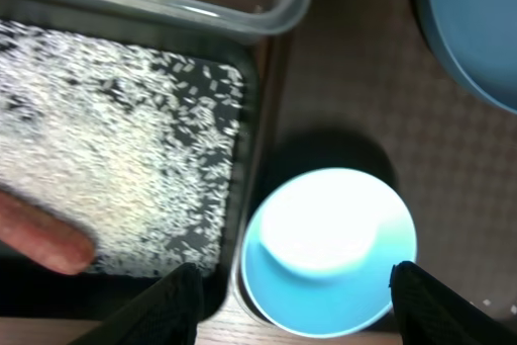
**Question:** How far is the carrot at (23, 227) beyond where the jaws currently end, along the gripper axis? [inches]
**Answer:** 3.8 inches

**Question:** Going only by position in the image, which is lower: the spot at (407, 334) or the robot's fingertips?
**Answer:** the spot at (407, 334)

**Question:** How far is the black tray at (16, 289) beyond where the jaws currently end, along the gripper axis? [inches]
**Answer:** 3.5 inches

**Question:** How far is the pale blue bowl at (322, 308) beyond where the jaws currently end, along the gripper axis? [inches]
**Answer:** 4.0 inches

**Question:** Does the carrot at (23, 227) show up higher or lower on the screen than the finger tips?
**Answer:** higher

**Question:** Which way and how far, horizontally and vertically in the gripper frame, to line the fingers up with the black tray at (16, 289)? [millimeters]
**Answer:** 187 millimeters to the left, then 101 millimeters down

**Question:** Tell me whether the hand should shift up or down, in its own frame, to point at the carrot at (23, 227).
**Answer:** down

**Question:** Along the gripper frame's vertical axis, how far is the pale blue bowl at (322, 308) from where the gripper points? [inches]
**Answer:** 5.2 inches down

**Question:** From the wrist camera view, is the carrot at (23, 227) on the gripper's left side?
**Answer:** yes

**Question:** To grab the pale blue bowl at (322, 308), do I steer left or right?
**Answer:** right

